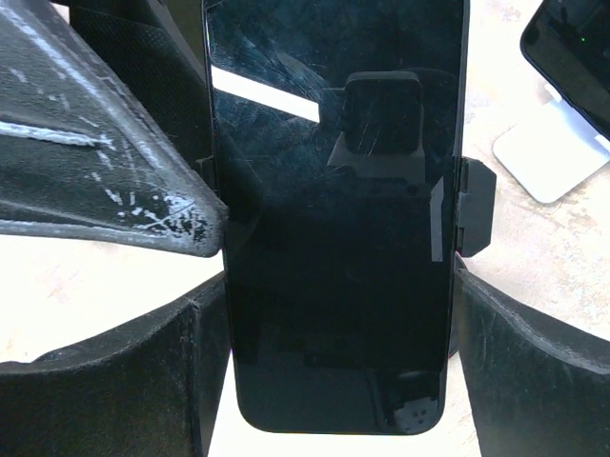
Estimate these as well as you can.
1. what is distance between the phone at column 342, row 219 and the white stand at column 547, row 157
Close to 26.4 cm.
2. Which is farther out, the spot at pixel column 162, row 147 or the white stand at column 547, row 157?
The white stand at column 547, row 157 is more distant.
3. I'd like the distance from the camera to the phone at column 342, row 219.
Maybe 12.0 cm.
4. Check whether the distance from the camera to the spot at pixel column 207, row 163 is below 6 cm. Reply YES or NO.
NO
